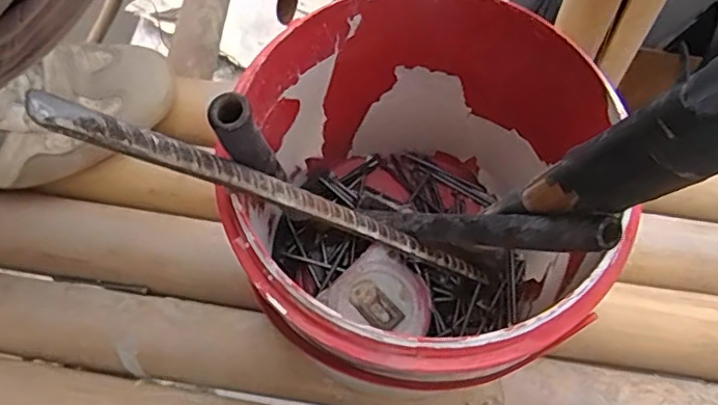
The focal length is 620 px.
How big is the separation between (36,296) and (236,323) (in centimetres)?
14.3

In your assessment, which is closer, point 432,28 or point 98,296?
point 432,28

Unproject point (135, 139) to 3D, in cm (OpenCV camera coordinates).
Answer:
(-7.8, -2.2, 21.3)

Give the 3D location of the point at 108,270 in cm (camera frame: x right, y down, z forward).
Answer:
(-18.4, 5.0, 45.2)

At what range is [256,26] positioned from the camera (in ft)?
4.461

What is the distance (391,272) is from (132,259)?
0.198 meters

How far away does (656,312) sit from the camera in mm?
438

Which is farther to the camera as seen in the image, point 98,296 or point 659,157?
point 98,296

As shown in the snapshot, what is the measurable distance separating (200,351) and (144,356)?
3.8 centimetres

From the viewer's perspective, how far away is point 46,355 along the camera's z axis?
0.417 metres

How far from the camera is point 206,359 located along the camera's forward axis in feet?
1.401

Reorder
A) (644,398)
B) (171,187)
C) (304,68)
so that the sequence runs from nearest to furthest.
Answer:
1. (304,68)
2. (644,398)
3. (171,187)

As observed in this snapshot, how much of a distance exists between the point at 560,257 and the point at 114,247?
1.032 feet

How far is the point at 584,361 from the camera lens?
0.446 metres

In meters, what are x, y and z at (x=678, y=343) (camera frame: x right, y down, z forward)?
(0.219, 0.097, 0.432)

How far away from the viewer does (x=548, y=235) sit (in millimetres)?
269

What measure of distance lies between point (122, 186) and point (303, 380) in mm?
202

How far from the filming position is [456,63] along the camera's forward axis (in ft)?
1.173

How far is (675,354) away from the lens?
433 millimetres

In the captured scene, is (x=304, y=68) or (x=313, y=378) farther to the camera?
(x=313, y=378)

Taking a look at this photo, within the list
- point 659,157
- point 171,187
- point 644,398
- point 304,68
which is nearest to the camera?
point 659,157

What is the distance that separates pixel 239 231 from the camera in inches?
10.28

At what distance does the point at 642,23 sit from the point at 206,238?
0.342 m
